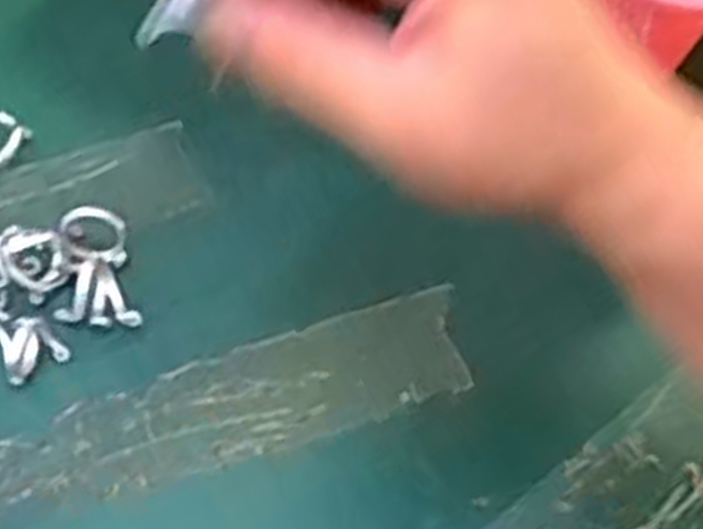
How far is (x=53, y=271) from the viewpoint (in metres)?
0.398

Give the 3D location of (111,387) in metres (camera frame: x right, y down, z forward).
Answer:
(-0.080, 0.041, 0.381)

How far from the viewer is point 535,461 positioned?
37.2 cm

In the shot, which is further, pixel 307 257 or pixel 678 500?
pixel 307 257

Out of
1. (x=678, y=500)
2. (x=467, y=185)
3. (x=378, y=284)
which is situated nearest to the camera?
(x=467, y=185)

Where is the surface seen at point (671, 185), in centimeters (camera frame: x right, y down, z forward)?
(7.7, -1.9, 27.1)

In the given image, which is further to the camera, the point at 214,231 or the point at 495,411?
the point at 214,231

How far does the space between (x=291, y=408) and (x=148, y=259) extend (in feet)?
0.265

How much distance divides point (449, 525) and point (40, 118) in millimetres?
226

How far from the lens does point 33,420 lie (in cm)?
37.3

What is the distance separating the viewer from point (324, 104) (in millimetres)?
269

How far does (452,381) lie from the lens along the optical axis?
38.6 centimetres

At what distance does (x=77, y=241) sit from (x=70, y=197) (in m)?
0.023

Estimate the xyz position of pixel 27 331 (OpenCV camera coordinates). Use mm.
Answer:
(-107, 23, 382)

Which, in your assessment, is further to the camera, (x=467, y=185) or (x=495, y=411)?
(x=495, y=411)

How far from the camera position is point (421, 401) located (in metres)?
0.381

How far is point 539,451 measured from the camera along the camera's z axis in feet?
1.227

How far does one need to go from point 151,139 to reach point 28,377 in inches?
4.31

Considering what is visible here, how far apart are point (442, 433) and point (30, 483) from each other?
0.133 m

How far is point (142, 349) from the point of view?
39.0 centimetres

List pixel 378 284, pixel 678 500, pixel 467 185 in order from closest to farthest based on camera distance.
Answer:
pixel 467 185, pixel 678 500, pixel 378 284

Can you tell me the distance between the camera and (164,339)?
0.395m
